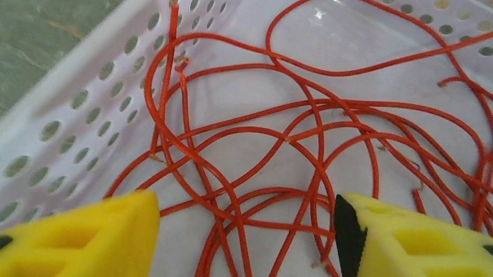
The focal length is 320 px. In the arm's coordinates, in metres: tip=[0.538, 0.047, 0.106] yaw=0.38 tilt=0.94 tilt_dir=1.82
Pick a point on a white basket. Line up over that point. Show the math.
White basket: pixel (53, 155)
Where the gripper would land: (217, 231)
Error right in the picture: about -0.067 m
Error up in the picture: about 0.021 m
Picture right, in the arm's axes = (cos(yaw), sin(yaw)) = (cos(0.38), sin(0.38)) = (0.929, 0.371)
Picture up, in the arm's axes = (-sin(yaw), cos(yaw)) = (-0.371, 0.929)
Move = error right * picture right + error up * picture up = -0.067 * (0.929, 0.371) + 0.021 * (-0.371, 0.929) = (-0.070, -0.005) m
Goal = tip + move = (0.538, 0.047) + (-0.070, -0.005) = (0.468, 0.042) m
Distance to move = sqrt((-0.070)^2 + (-0.005)^2) = 0.070 m
Lined up to begin with (within 0.02 m)? 0.070 >= 0.02, so no
